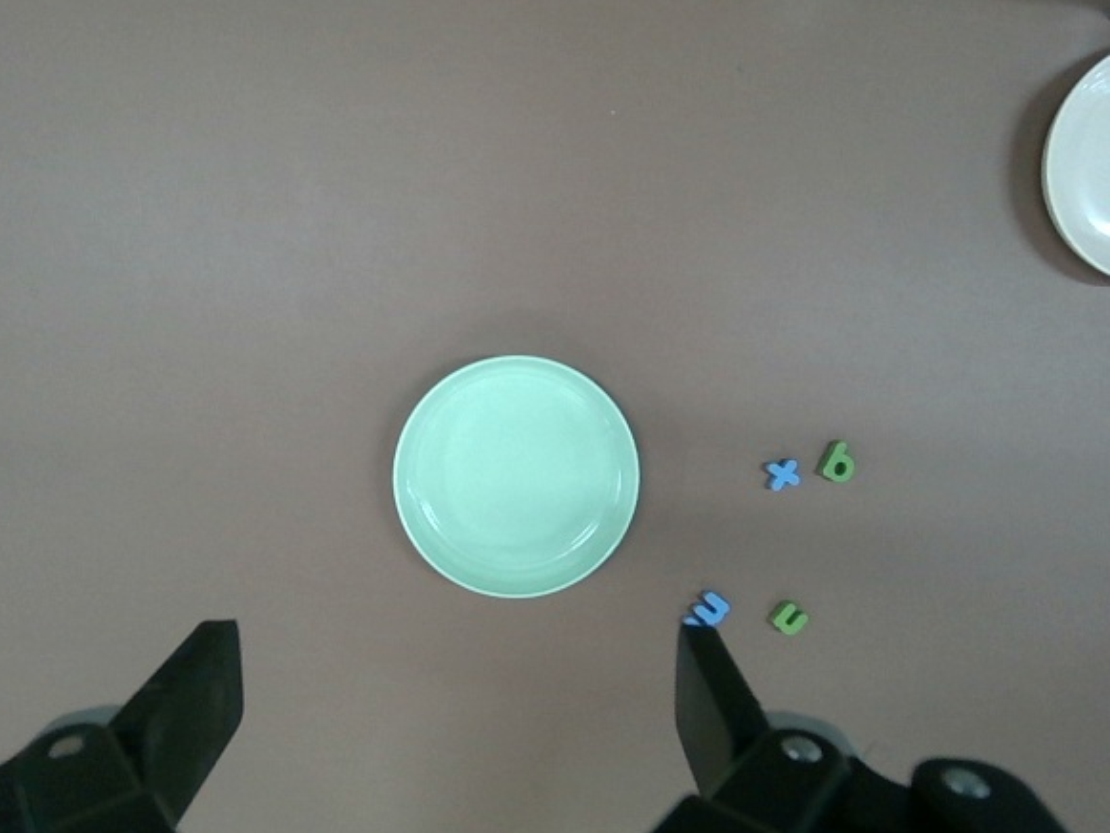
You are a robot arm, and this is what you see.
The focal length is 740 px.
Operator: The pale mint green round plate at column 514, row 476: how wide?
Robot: 202 mm
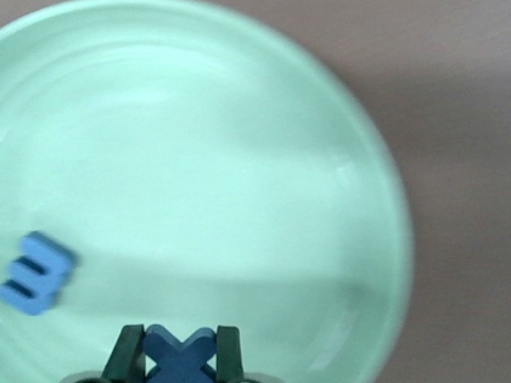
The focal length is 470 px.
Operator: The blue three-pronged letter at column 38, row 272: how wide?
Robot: 24 mm
